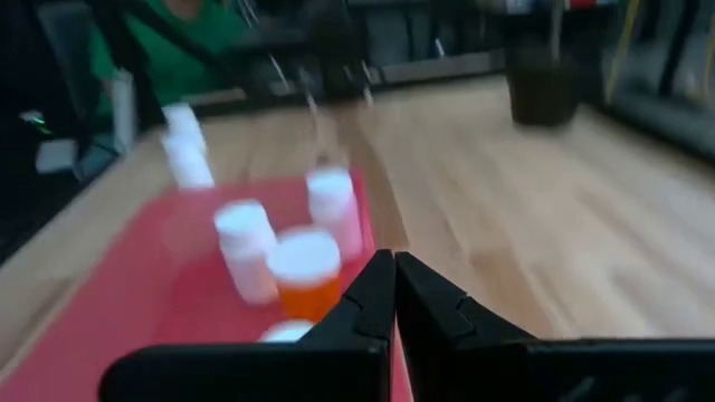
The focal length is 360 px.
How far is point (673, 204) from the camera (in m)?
0.33
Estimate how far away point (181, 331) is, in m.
0.27
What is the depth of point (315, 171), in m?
0.47
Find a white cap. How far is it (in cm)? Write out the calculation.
Position in the image: (304, 258)
Edge pixels: (267, 257), (340, 257)
Size in the image = 340 − 267 = 73 px
Real size ≈ 4.6 cm
Distance from the camera = focal length × real size ÷ size in the image = 360 × 4.6 ÷ 73 = 22.7 cm
